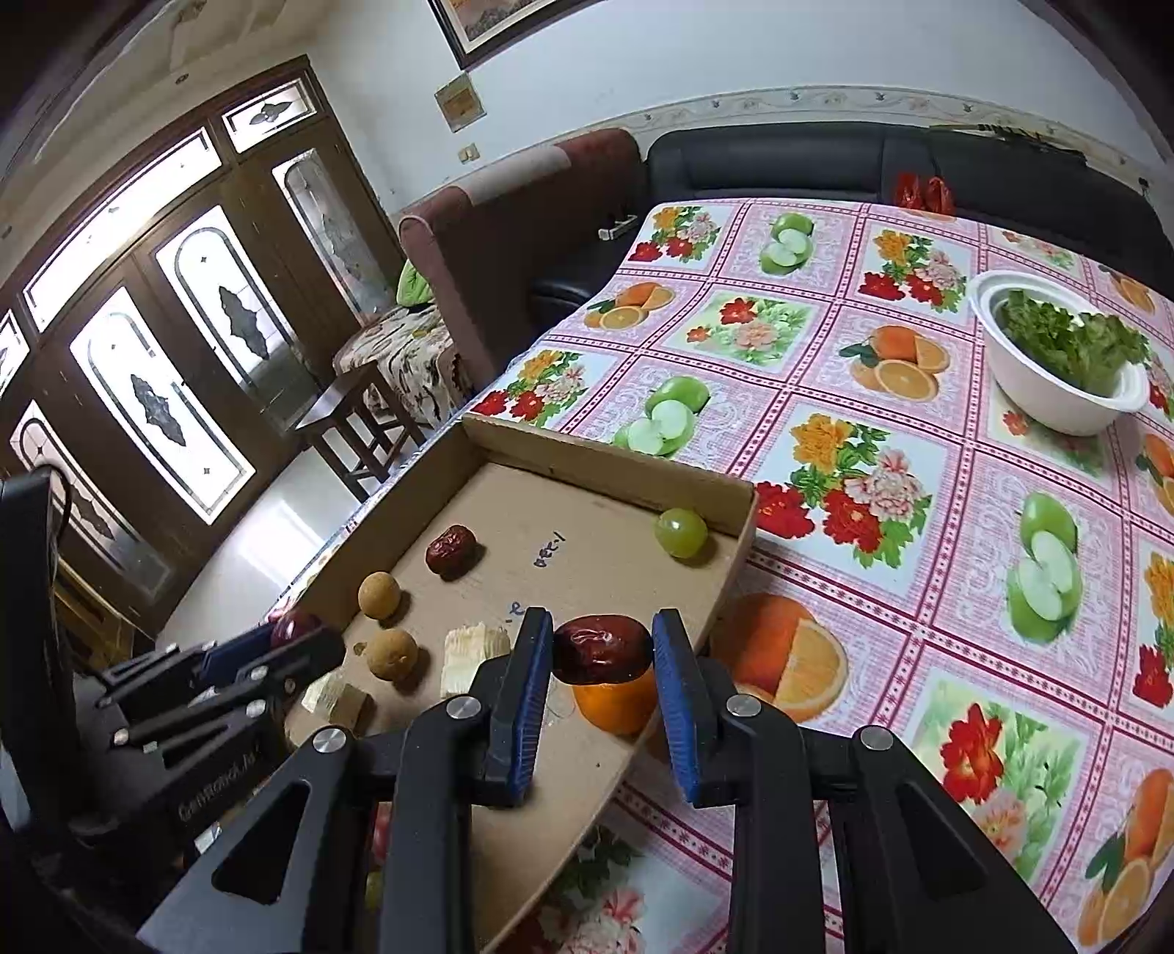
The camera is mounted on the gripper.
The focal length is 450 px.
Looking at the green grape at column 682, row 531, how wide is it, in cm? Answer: About 2.4cm.
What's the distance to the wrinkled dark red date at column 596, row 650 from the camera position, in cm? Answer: Depth: 11.4cm.
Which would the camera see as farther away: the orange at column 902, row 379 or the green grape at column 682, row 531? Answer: Probably the orange.
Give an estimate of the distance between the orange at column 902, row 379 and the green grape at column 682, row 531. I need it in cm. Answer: About 19.0cm, straight-line.
